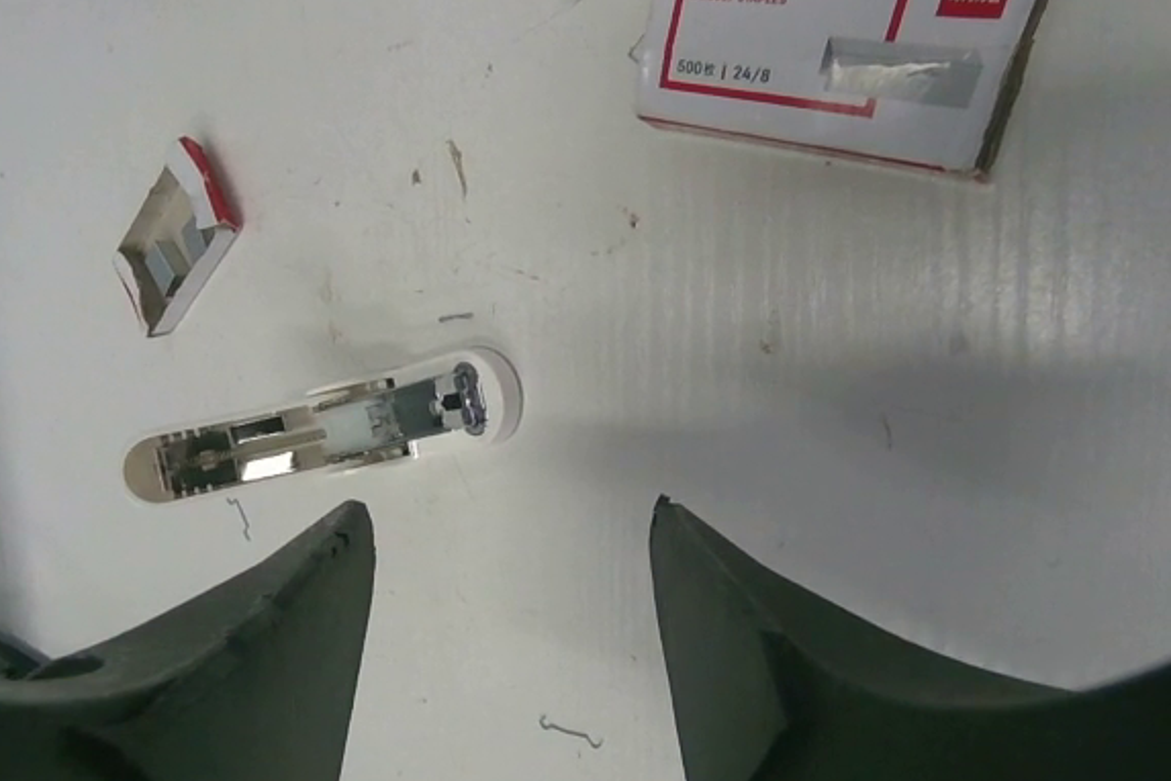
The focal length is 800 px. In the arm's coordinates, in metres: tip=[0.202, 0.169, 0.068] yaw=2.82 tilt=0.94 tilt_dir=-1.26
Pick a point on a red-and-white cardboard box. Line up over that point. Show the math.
Red-and-white cardboard box: pixel (855, 41)
Going straight down, the gripper lands at: (655, 468)
Offset right in the image: about 0.045 m
Offset up in the image: about 0.086 m
Image right, in the arm's axes = (cos(yaw), sin(yaw)) = (cos(2.82), sin(2.82)) = (-0.949, 0.316)
Image up, in the arm's axes = (-sin(yaw), cos(yaw)) = (-0.316, -0.949)
Move = offset right * image right + offset up * image up = 0.045 * (-0.949, 0.316) + 0.086 * (-0.316, -0.949) = (-0.070, -0.067) m
New position = tip + move = (0.202, 0.169) + (-0.070, -0.067) = (0.132, 0.102) m
Distance to move = sqrt((-0.070)^2 + (-0.067)^2) = 0.097 m
Already lined up (within 0.02 m)? 0.097 >= 0.02, so no
